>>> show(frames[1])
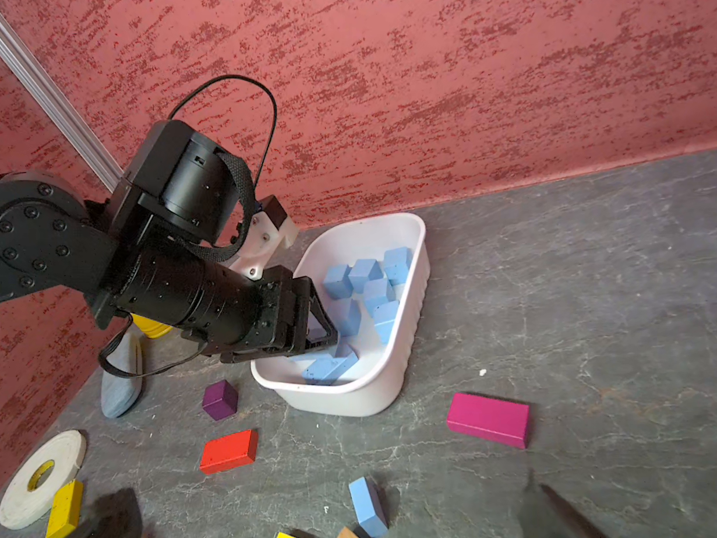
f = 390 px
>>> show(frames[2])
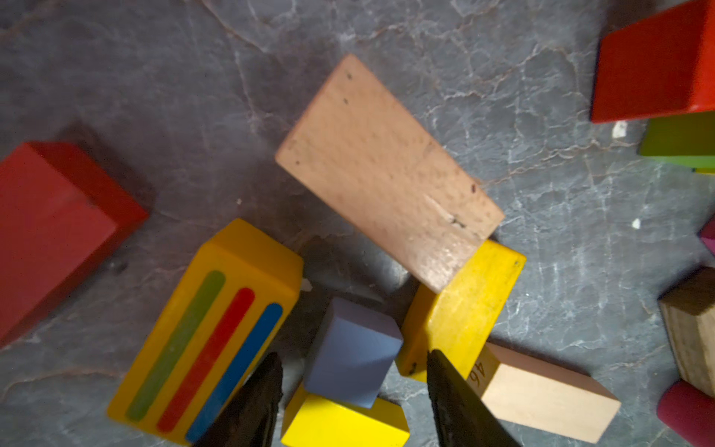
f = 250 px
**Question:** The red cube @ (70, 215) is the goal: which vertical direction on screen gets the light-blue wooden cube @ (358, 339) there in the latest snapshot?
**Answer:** up

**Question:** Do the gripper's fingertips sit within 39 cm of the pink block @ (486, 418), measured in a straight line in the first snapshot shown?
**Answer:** yep

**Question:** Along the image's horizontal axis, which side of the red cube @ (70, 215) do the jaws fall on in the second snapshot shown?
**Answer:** right

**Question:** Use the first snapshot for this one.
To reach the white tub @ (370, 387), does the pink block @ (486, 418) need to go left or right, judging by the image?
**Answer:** left

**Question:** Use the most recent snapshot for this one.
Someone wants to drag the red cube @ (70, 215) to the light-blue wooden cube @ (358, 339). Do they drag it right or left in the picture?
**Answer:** right

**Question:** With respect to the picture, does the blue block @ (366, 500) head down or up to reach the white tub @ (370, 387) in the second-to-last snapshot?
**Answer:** up

